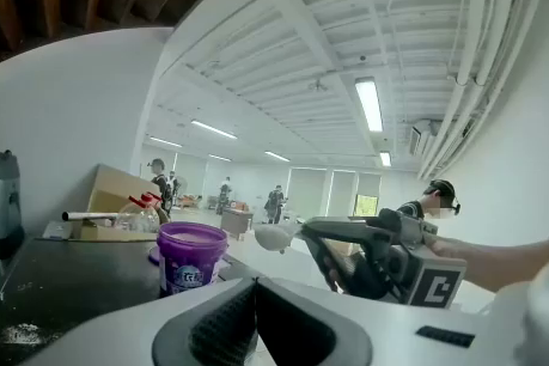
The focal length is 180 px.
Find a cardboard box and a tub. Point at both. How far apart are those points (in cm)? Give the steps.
Cardboard box: pixel (116, 201), depth ≈ 115.0 cm
Tub: pixel (191, 258), depth ≈ 34.2 cm
Gap in the image plane ≈ 88.8 cm
Depth gap = 115.0 − 34.2 = 80.8 cm
Distance = √(gap in the image plane² + depth gap²) = √(88.8² + 80.8²) = 120.1 cm
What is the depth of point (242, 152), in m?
5.04
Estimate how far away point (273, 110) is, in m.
3.16
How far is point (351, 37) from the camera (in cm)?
123.3
